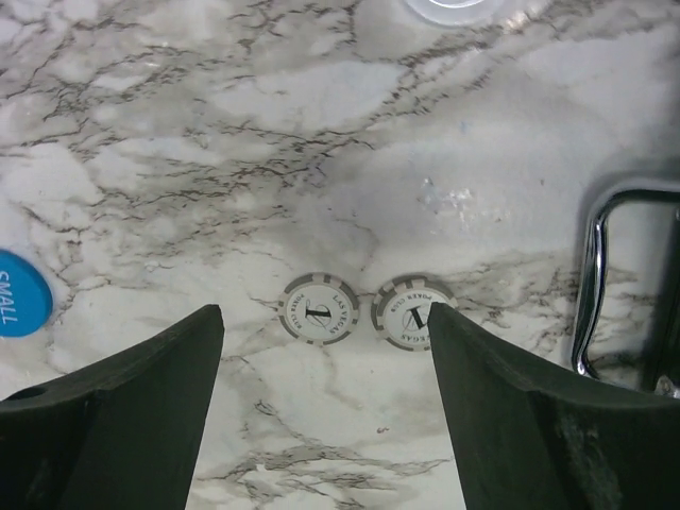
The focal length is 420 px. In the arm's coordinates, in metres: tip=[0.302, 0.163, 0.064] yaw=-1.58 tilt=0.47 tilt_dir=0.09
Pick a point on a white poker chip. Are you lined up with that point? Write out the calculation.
White poker chip: pixel (317, 305)
Going straight down, the gripper lands at: (335, 255)
Offset right in the image ~ -0.010 m
Offset up in the image ~ -0.027 m
Image right, in the arm's axes = (cos(yaw), sin(yaw)) = (cos(-1.58), sin(-1.58)) = (-0.009, -1.000)
Image up, in the arm's axes = (-sin(yaw), cos(yaw)) = (1.000, -0.009)
Move = offset right * image right + offset up * image up = -0.010 * (-0.009, -1.000) + (-0.027) * (1.000, -0.009) = (-0.027, 0.010) m
Target = tip + move = (0.302, 0.163) + (-0.027, 0.010) = (0.275, 0.173) m
Length of the move = sqrt((-0.027)**2 + 0.010**2) = 0.029 m
Lined up (within 0.02 m)? 0.029 >= 0.02, so no
